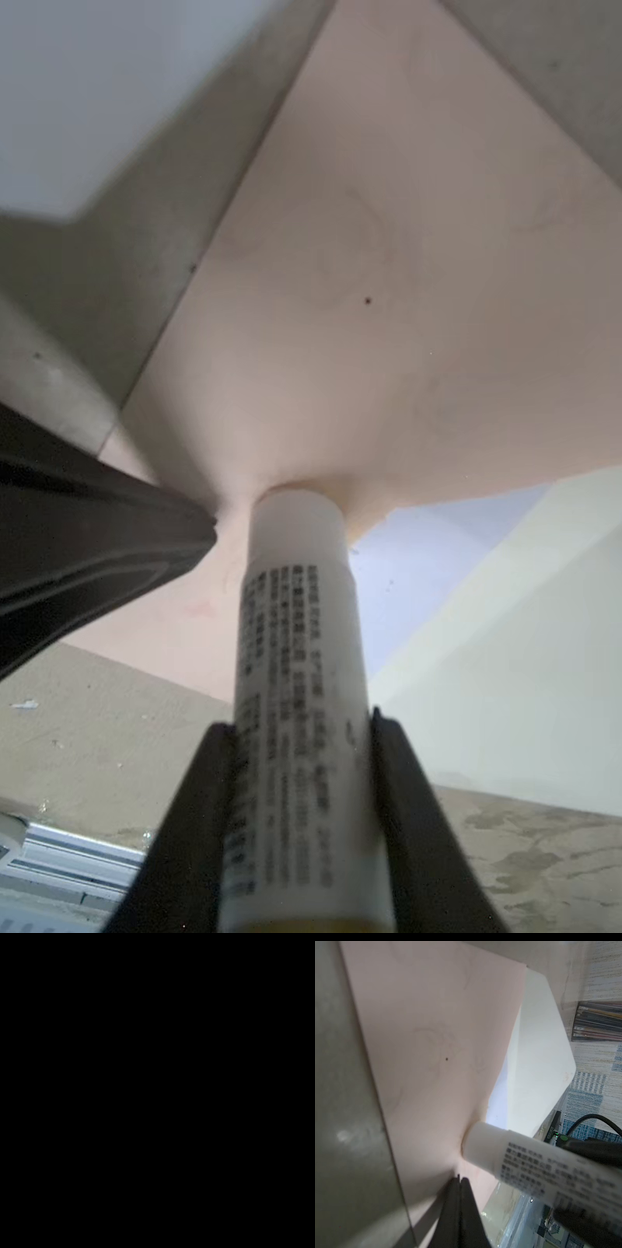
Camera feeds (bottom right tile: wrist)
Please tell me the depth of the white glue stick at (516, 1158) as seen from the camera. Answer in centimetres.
8.3

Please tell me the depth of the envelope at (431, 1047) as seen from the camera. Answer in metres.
0.062

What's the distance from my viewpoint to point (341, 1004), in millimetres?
38

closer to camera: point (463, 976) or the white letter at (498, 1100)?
point (463, 976)

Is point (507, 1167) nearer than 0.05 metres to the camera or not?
No

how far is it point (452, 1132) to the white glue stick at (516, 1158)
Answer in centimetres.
3.2

